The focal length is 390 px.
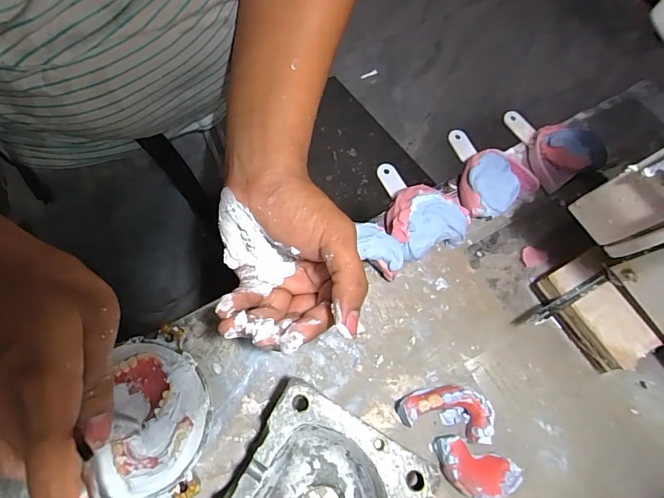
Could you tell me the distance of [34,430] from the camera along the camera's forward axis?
0.542 feet

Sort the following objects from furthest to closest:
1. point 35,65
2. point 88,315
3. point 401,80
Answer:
point 401,80 > point 35,65 > point 88,315

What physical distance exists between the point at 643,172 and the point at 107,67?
0.339 metres

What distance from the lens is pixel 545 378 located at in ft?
1.124

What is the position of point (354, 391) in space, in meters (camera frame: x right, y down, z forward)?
(0.017, 0.115, 0.322)

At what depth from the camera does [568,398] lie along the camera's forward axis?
1.110ft

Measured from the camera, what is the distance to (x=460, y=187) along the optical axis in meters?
0.398

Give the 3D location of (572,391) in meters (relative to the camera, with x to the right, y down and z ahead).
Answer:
(0.191, 0.115, 0.341)

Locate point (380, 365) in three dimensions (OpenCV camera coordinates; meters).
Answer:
(0.039, 0.097, 0.332)

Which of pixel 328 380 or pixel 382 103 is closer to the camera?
pixel 328 380

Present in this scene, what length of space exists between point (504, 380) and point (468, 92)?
58.33 inches

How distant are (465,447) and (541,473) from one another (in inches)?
2.27

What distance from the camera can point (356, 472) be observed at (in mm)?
287

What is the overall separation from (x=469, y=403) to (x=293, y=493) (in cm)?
14.7

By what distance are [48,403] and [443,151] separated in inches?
56.61

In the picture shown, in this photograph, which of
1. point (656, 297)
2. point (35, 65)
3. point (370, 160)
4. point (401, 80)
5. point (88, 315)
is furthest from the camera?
point (401, 80)

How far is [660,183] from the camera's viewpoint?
0.232 metres

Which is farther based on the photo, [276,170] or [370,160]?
[370,160]

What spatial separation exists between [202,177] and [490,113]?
1.326 m

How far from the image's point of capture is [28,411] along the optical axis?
164 millimetres

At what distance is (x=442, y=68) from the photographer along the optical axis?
64.87 inches

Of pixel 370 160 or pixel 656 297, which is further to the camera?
pixel 370 160

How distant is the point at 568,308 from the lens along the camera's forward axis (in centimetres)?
34.7
